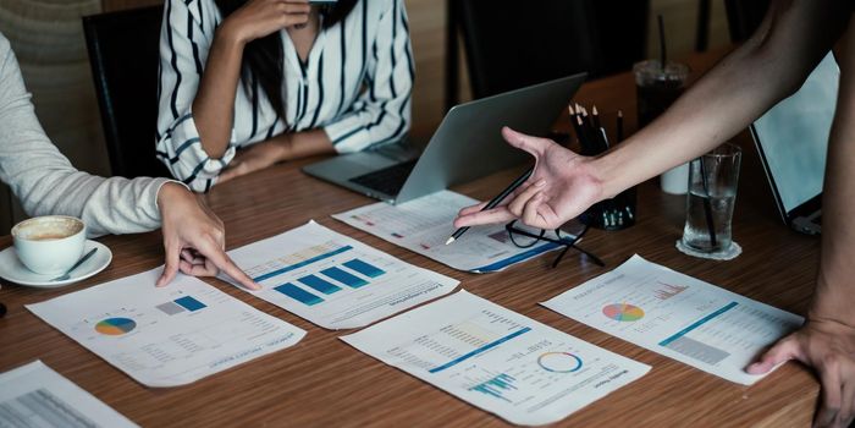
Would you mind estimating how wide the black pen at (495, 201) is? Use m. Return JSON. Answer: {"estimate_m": 0.01}
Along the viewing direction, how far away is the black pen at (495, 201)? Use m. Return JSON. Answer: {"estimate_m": 1.95}
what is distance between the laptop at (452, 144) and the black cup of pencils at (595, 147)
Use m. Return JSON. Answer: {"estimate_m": 0.18}
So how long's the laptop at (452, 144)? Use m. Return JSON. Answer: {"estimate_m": 0.37}
